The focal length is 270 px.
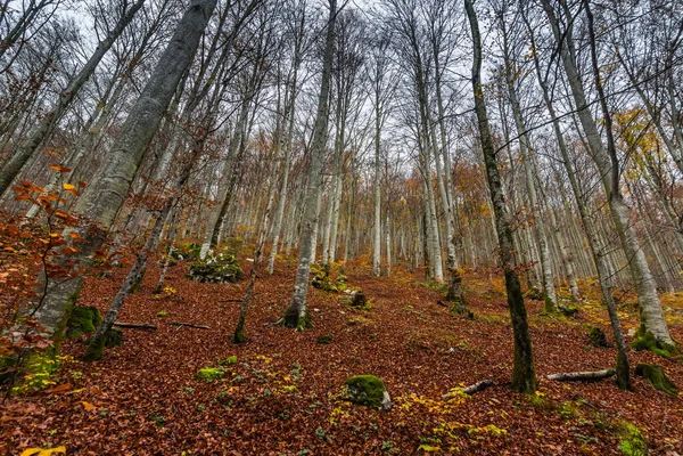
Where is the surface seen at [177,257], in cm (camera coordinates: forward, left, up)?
(1387, 833, -147)

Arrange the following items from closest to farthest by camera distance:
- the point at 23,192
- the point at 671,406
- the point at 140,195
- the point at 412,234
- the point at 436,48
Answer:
the point at 23,192 < the point at 671,406 < the point at 140,195 < the point at 436,48 < the point at 412,234

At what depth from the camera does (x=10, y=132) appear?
12.4 m

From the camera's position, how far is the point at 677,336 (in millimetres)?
8242

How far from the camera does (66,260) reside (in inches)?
80.8

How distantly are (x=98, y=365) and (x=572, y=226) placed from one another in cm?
3069

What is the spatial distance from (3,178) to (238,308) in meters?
6.29

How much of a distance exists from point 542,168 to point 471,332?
18.9 m

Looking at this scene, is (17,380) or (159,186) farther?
(159,186)

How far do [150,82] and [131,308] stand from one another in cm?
617

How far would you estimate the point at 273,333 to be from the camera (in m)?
6.31

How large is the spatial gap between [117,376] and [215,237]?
14628 mm

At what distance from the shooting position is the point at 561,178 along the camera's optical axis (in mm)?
17297

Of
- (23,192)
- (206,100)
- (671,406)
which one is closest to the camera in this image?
(23,192)

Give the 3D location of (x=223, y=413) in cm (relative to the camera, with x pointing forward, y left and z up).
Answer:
(332, 143, -224)

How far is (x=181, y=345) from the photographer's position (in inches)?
207

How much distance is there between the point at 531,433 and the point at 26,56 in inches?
848

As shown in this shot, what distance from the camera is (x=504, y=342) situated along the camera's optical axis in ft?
22.8

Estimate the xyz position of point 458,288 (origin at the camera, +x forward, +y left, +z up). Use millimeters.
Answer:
(10617, -4525, -2362)

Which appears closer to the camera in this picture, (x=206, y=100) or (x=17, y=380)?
(x=17, y=380)

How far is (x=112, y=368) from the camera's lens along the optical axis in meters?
4.01

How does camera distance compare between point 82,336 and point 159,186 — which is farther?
point 159,186

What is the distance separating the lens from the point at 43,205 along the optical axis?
69.0 inches
